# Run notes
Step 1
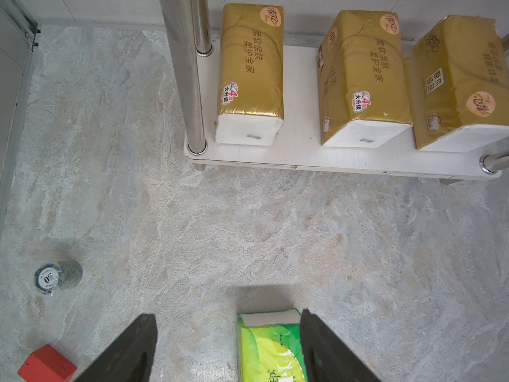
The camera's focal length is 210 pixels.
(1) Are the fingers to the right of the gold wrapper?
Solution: No.
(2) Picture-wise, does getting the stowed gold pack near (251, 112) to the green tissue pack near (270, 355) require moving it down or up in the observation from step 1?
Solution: Down.
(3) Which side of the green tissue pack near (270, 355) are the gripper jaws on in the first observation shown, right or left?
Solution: Left.
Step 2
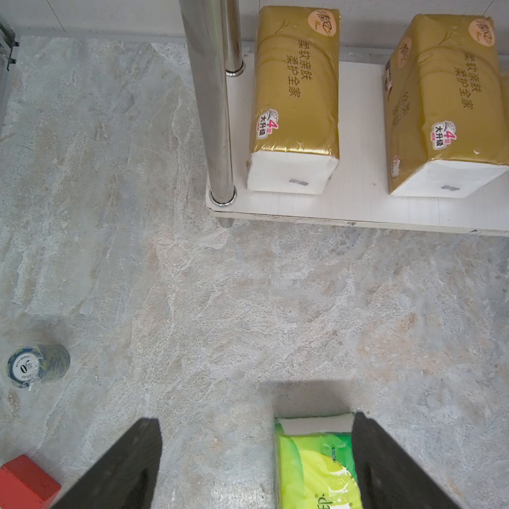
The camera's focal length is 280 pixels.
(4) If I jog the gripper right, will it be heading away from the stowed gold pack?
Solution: No.
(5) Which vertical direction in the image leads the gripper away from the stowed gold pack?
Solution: Down.
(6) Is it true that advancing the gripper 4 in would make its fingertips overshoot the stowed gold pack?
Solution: No.
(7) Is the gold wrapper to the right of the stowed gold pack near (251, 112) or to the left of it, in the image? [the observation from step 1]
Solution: Right.
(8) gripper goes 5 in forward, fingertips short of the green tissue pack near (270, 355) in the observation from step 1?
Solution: No.
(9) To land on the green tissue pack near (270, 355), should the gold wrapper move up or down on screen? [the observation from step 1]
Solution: Down.
